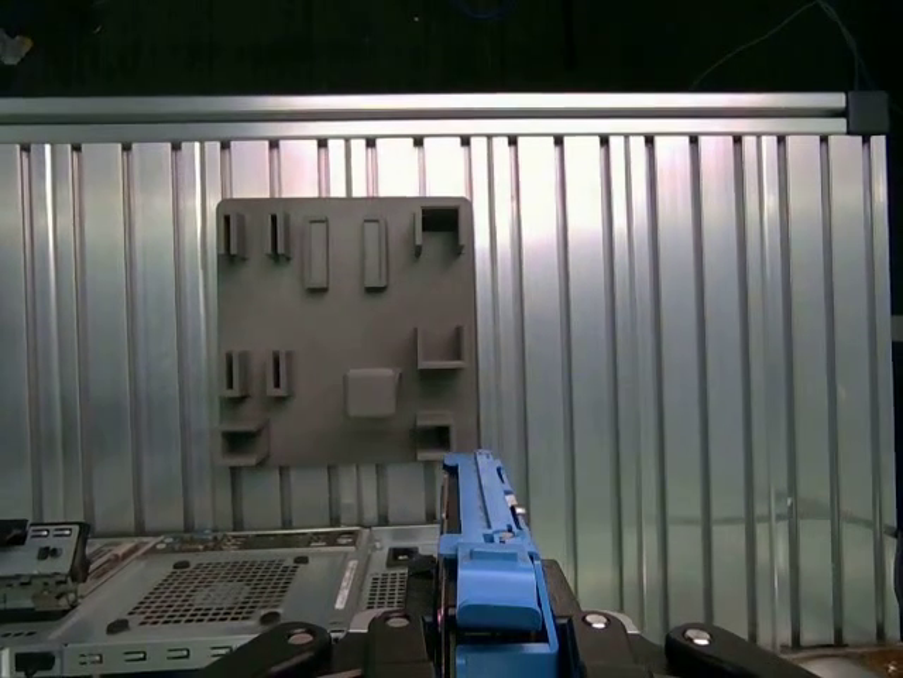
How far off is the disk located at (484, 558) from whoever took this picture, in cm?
Approx. 12.6 centimeters
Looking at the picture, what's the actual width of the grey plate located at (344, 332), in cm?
Approx. 21.0 centimeters
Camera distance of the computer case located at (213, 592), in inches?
Approx. 13.3 inches
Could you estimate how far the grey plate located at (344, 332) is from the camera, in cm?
Approx. 45.2 centimeters
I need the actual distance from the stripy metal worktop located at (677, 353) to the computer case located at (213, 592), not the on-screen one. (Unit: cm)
Approx. 39.7 centimeters
